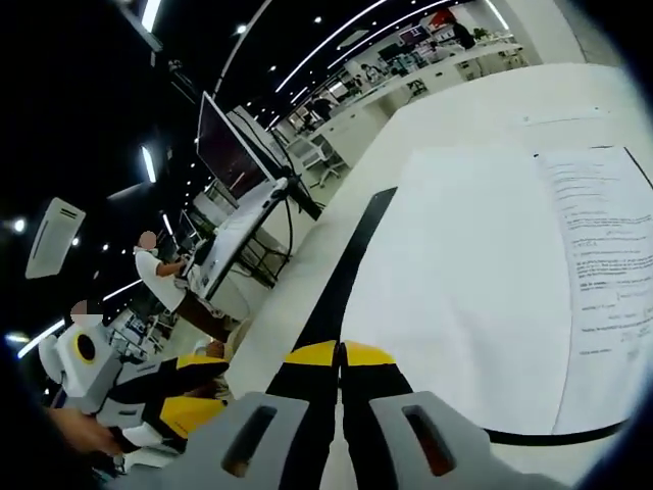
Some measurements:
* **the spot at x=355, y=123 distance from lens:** 217.5 cm.
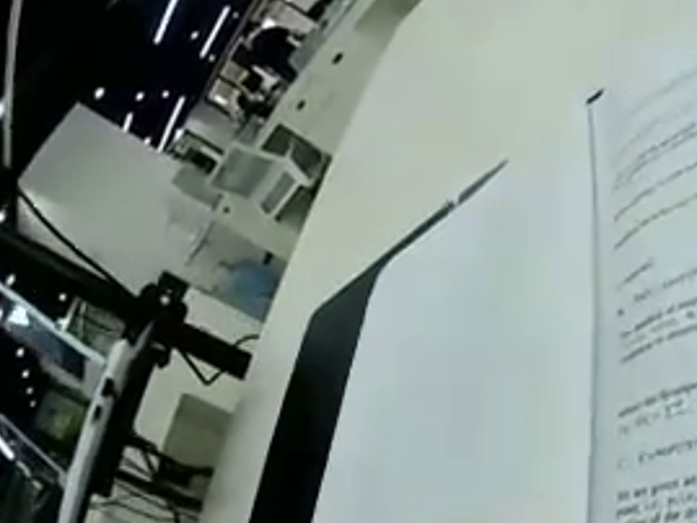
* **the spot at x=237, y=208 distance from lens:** 341.9 cm.
